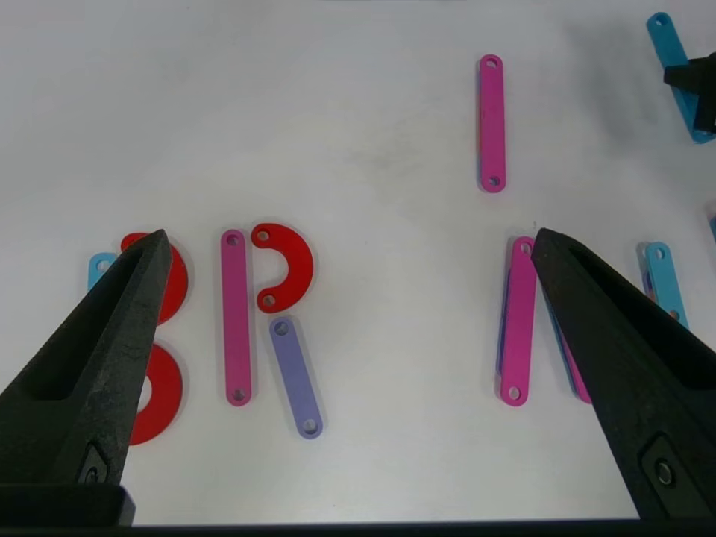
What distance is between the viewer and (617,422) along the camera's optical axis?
9.6cm

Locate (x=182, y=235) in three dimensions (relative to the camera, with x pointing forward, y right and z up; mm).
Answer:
(360, -135, 26)

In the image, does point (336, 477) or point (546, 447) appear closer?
point (336, 477)

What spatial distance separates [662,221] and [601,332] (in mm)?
391

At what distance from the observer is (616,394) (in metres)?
0.096

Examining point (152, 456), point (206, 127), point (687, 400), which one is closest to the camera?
point (687, 400)

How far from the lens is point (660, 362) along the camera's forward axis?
0.088m

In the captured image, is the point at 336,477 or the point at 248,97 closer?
the point at 336,477

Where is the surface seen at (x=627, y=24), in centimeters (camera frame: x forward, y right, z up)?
(48.3, 26.0, 23.7)

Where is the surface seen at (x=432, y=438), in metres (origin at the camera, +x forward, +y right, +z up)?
(0.350, 0.053, -0.121)

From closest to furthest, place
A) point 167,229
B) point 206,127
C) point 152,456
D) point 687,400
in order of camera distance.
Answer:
point 687,400, point 152,456, point 167,229, point 206,127

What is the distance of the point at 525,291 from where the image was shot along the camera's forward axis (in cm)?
38.0

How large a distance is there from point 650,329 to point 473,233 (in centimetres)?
30.8

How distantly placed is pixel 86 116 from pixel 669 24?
1.685 ft

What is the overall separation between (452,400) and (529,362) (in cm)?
6.4

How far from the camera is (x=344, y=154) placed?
399 millimetres

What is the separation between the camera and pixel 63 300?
1.093 feet

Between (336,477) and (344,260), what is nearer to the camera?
(336,477)

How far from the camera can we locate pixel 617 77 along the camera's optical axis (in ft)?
1.521

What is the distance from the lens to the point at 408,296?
37.5cm

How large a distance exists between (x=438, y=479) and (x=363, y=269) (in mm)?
160

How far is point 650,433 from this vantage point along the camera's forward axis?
0.284 feet

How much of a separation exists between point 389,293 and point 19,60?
0.365 metres
